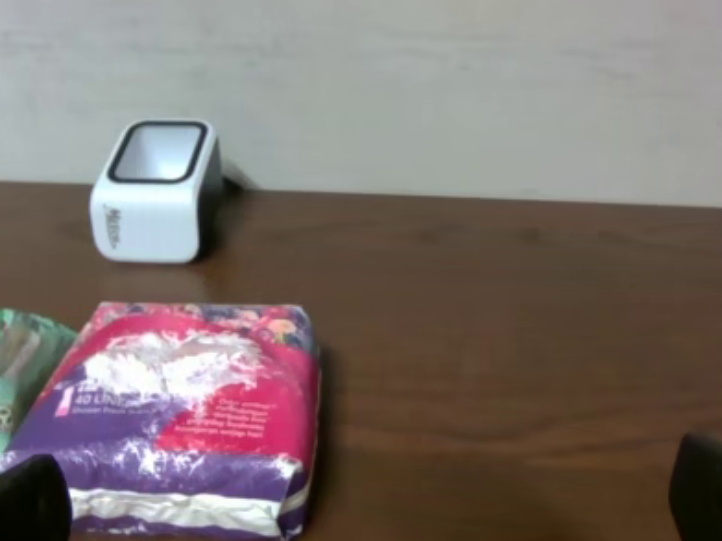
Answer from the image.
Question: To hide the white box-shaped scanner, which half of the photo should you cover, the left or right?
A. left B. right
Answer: A. left

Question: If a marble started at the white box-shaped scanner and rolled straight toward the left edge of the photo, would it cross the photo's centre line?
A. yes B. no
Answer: B. no

